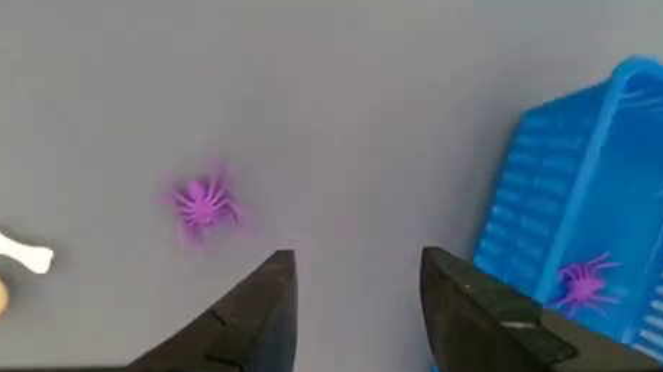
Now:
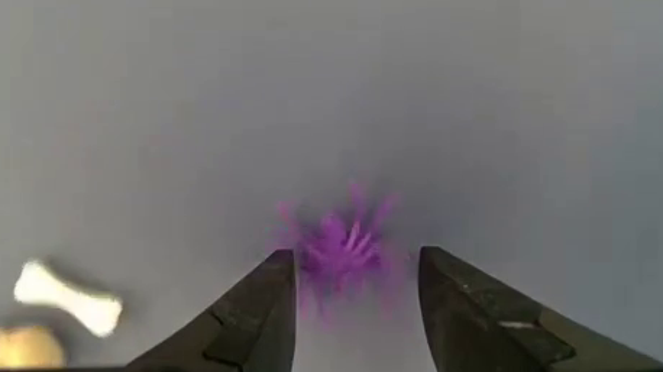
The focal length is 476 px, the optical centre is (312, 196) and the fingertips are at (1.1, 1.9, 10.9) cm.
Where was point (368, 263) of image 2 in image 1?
[218, 209]
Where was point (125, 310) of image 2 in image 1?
[56, 256]
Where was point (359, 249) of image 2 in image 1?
[214, 201]
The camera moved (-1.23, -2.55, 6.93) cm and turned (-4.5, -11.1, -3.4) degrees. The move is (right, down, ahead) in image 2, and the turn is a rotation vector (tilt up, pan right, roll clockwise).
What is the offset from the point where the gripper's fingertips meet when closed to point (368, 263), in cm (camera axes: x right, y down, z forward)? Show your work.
Match in image 1: (218, 209)
Lens distortion: small
Without the rotation = (218, 209) rotated by (4.5, 11.1, 3.4) degrees = (312, 169)
Parallax in y = 169 - 263 = -94 px
Pixels from centre = 169 - 196 = -27 px
Depth = (focal length × move down - pixels from centre × move ahead) / parallax = (476 × (-2.55) - (-27) × 6.93) / (-94) = (-1213.8 - (-187.11)) / (-94) = -1026.69 / (-94) = 10.9 cm
Right of the camera = (x - centre x) × depth / focal length = (368 - 312) × 10.9 / 476 = 1.3 cm
Down from the camera = (y - centre y) × depth / focal length = (263 - 196) × 10.9 / 476 = 1.5 cm
From the fingertips = (right, down, depth) - fingertips = (1.3, 1.5, 10.9) - (1.1, 1.9, 10.9) = (0.2, -0.4, 0.0) cm
Between the fingers? yes
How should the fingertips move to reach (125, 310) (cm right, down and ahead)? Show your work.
Match in image 1: (56, 256)
Lens distortion: small
Without the rotation = (56, 256) rotated by (4.5, 11.1, 3.4) degrees = (164, 204)
Parallax in y = 204 - 310 = -106 px
Pixels from centre = 204 - 196 = 8 px
Depth = (focal length × move down - pixels from centre × move ahead) / parallax = (476 × (-2.55) - 8 × 6.93) / (-106) = (-1213.8 - 55.44) / (-106) = -1269.24 / (-106) = 12.0 cm
Right of the camera = (x - centre x) × depth / focal length = (125 - 312) × 12.0 / 476 = -4.7 cm
Down from the camera = (y - centre y) × depth / focal length = (310 - 196) × 12.0 / 476 = 2.9 cm
From the fingertips = (right, down, depth) - fingertips = (-4.7, 2.9, 12.0) - (1.1, 1.9, 10.9) = (-5.8, 1.0, 1.1) cm
Between the fingers? no
